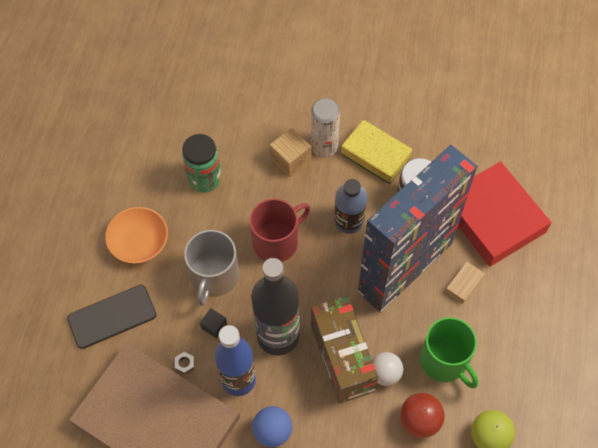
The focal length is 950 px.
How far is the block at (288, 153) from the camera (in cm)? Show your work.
Physical size ≈ 6.9 cm
Edges: (277, 165), (303, 139)
Apparent size = √((303 − 277)² + (165 − 139)²) = 37 px
Distance = focal length × physical size ÷ apparent size = 950 × 6.9 ÷ 37 = 177.2 cm
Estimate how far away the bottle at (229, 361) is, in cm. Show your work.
Physical size ≈ 5.7 cm
Edges: (217, 365), (252, 356)
Apparent size = √((252 − 217)² + (365 − 356)²) = 36 px
Distance = focal length × physical size ÷ apparent size = 950 × 5.7 ÷ 36 = 150.4 cm
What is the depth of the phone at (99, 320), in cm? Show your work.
Physical size ≈ 14.7 cm
Edges: (72, 332), (150, 300)
Apparent size = √((150 − 72)² + (332 − 300)²) = 84 px
Distance = focal length × physical size ÷ apparent size = 950 × 14.7 ÷ 84 = 166.2 cm
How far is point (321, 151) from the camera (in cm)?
182.3
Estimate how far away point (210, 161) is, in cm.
172.3
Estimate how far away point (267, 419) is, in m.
1.55
